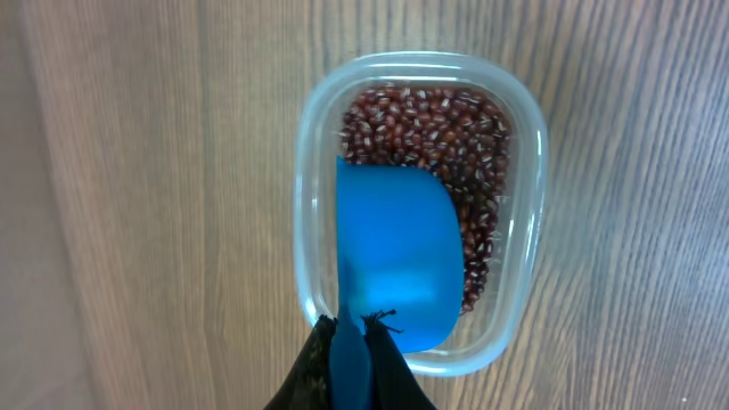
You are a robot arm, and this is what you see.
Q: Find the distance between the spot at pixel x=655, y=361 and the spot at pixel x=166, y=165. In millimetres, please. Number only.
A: 375
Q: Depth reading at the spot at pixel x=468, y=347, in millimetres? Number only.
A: 193
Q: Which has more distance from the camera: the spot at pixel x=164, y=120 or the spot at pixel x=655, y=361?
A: spot at pixel x=164, y=120
